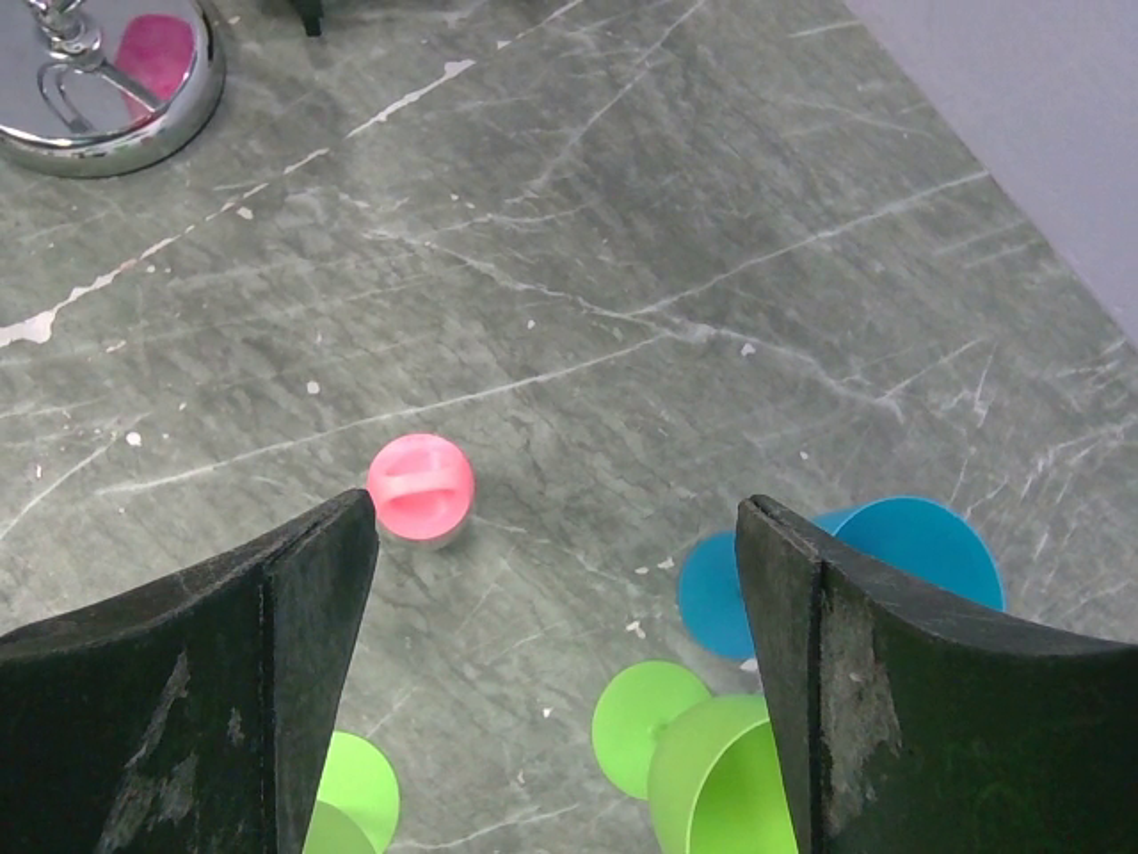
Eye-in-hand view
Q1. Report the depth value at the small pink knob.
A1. 26.6 centimetres

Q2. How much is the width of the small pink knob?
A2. 4.0 centimetres

